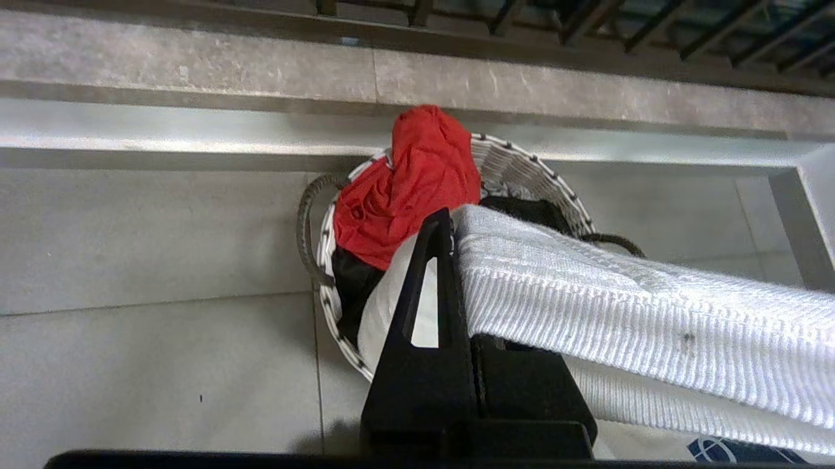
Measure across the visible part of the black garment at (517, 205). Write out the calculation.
Physical size ≈ 11.6 cm
Edge pixels: (489, 196), (566, 221)
Size in the image = √((566 - 489)² + (221 - 196)²) = 81 px
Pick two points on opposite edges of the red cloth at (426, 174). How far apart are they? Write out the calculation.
Physical size ≈ 21.3 cm
Edge pixels: (361, 259), (462, 127)
Size in the image = √((462 - 361)² + (259 - 127)²) = 166 px
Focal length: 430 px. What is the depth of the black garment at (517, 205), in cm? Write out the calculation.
Distance from the camera = focal length · physical size / size in the image = 430 · 11.6 / 81 = 61.6 cm
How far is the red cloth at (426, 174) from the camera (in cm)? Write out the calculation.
Distance from the camera = focal length · physical size / size in the image = 430 · 21.3 / 166 = 55.2 cm
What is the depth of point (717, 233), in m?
1.106
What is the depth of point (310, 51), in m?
0.609
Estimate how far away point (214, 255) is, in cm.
73.3
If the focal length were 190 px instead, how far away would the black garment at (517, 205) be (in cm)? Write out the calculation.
Distance from the camera = focal length · physical size / size in the image = 190 · 11.6 / 81 = 27.2 cm
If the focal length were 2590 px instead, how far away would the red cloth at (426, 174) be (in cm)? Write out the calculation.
Distance from the camera = focal length · physical size / size in the image = 2590 · 21.3 / 166 = 332.3 cm
